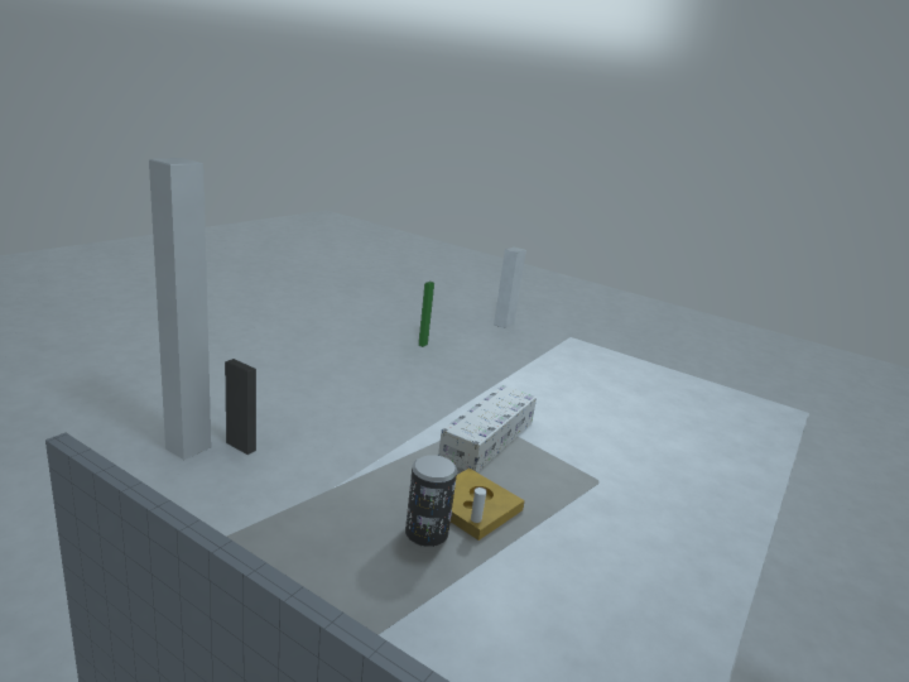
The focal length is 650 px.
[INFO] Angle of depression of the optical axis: 22 degrees
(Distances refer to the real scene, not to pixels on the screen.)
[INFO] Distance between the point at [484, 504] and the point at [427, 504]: 0.11 meters
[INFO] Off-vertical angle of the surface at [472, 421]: 90 degrees
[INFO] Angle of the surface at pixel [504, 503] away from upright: 89 degrees
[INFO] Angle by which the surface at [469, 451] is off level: 90 degrees
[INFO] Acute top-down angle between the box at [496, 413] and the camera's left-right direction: 59 degrees
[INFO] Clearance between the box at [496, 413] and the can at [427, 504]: 0.16 meters
